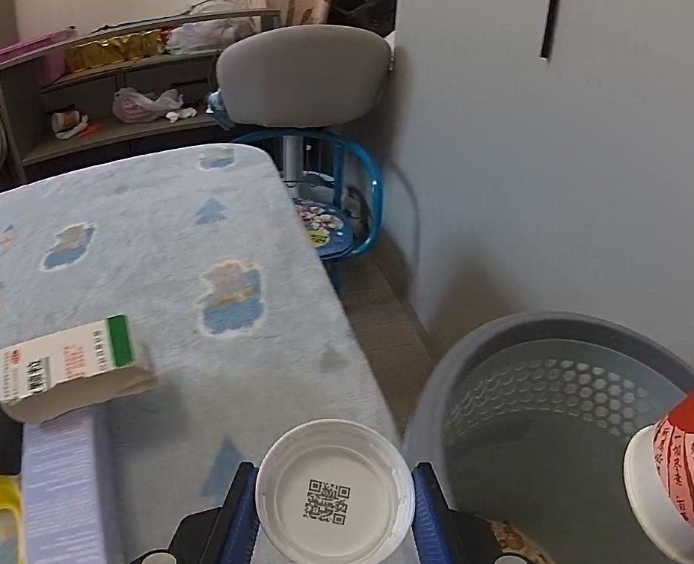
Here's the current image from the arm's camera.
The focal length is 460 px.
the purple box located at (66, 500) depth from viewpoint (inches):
6.5
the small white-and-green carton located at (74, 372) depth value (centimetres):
19.6
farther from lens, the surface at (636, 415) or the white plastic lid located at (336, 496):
surface at (636, 415)
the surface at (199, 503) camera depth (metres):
0.203
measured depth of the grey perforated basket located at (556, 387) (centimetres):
32.9
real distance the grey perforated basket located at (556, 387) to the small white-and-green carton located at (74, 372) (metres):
0.331
